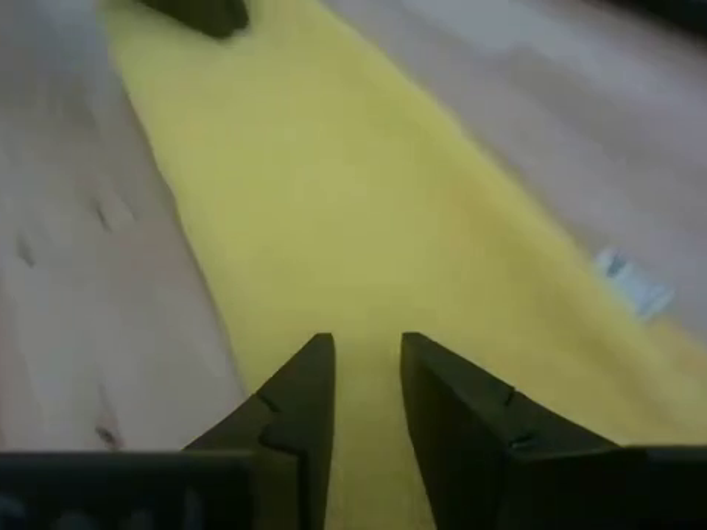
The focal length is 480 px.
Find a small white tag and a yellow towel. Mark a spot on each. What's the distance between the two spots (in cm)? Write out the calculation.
Small white tag: pixel (648, 295), depth ≈ 14.2 cm
Yellow towel: pixel (370, 236), depth ≈ 15.3 cm
Gap across the image ≈ 8.5 cm
Depth gap = 15.3 − 14.2 = 1.1 cm
Straight-line distance = √(gap across the image² + depth gap²) = √(8.5² + 1.1²) = 8.6 cm
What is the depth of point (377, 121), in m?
0.189
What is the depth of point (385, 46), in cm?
23.5
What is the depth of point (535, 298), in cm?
13.6
